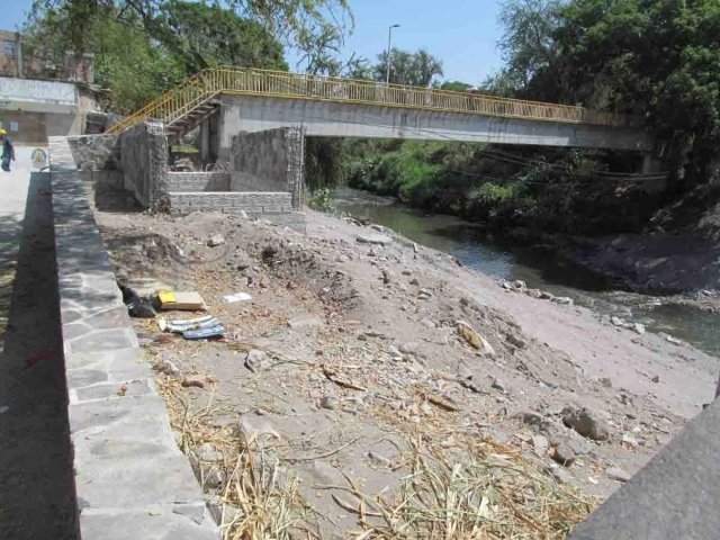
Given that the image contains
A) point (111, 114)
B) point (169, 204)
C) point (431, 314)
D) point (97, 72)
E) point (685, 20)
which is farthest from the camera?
point (97, 72)

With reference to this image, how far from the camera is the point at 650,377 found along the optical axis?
9.49 m

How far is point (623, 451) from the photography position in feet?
16.0

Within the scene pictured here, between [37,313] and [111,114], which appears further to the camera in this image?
[111,114]

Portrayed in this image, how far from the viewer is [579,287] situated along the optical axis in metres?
19.6

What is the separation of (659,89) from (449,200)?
44.2ft

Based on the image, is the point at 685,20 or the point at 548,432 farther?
the point at 685,20

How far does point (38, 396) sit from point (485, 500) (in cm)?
322

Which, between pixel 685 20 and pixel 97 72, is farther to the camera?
pixel 97 72

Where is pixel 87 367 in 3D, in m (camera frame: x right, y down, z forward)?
(-1.63, 0.58, 3.47)

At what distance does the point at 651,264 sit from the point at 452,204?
13809 mm

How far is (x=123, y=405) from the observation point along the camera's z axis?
120 inches

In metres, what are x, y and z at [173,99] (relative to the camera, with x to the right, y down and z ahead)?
(-6.03, -5.52, 18.83)

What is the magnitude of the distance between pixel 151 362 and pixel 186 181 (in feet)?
38.8

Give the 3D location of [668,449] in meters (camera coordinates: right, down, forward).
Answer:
(0.61, 0.36, 1.15)

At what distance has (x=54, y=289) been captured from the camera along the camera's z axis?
260 inches

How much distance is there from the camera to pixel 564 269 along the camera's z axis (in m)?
22.2

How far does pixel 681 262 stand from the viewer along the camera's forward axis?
20.3m

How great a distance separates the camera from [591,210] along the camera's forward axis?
88.3ft

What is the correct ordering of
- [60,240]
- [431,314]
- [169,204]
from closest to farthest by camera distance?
[60,240]
[431,314]
[169,204]

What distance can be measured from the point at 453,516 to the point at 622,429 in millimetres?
3290

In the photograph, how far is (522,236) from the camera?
27234 millimetres

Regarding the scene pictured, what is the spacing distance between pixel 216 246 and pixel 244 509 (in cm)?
641
